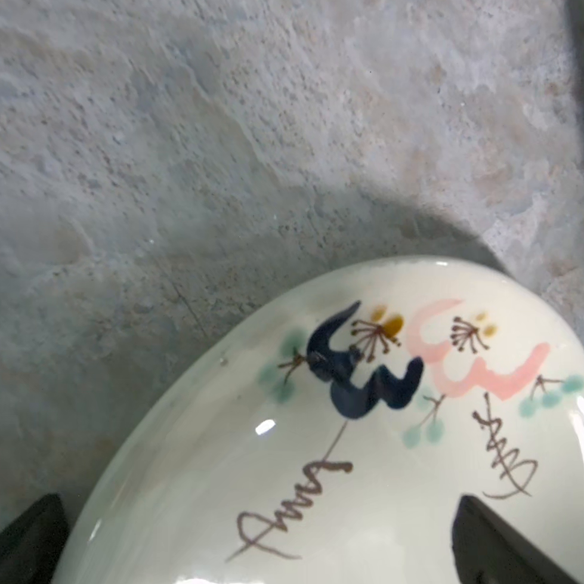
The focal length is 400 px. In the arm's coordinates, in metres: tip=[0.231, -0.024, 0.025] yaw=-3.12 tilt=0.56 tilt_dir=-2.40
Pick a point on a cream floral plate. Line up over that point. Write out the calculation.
Cream floral plate: pixel (405, 386)
Going straight down, the gripper lands at: (222, 465)
Offset right in the picture ≈ 0.054 m
Offset up in the picture ≈ 0.018 m
Picture right, in the arm's axes = (cos(yaw), sin(yaw)) = (cos(-3.12), sin(-3.12)) = (-1.000, -0.022)
Picture up, in the arm's axes = (-sin(yaw), cos(yaw)) = (0.022, -1.000)
Move = offset right * picture right + offset up * picture up = 0.054 * (-1.000, -0.022) + 0.018 * (0.022, -1.000) = (-0.054, -0.019) m
New position = tip + move = (0.231, -0.024) + (-0.054, -0.019) = (0.177, -0.043) m
Distance to move = sqrt((-0.054)^2 + (-0.019)^2) = 0.057 m
Lined up before the move (within 0.02 m)? 0.057 >= 0.02, so no
